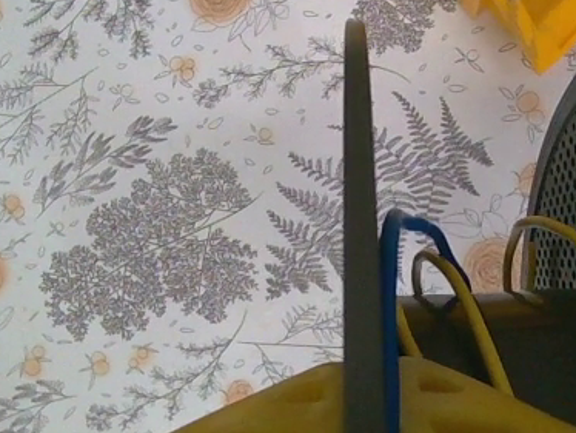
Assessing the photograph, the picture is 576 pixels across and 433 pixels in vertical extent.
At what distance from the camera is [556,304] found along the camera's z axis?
0.12 m

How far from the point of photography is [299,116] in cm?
36.3

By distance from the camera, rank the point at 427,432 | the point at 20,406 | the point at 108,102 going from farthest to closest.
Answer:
the point at 20,406 → the point at 108,102 → the point at 427,432

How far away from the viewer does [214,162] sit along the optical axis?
37.8 cm

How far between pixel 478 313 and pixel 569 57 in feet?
0.86

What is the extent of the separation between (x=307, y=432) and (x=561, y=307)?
74 millimetres

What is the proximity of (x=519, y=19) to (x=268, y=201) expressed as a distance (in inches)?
7.06

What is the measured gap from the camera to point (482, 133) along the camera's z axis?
1.105 feet

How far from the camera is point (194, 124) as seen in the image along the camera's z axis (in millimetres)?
379

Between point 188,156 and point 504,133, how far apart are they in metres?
0.19

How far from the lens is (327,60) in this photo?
0.36 metres

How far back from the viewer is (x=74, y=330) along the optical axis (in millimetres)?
409

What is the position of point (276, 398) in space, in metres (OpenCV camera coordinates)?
(-0.001, 0.024, 0.081)

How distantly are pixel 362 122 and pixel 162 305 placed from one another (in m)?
0.33

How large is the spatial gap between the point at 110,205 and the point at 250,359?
0.13m

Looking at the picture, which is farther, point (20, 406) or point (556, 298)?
point (20, 406)

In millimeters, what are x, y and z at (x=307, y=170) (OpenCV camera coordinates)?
(12, -28, 364)

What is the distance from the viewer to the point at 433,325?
4.61 inches

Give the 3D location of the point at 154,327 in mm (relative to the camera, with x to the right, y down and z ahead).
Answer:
(-82, 69, 395)

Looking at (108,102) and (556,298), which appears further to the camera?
(108,102)

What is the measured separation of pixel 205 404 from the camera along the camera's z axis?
0.39 meters

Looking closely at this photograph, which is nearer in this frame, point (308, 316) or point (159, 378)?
point (308, 316)

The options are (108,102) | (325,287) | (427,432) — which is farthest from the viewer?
(108,102)
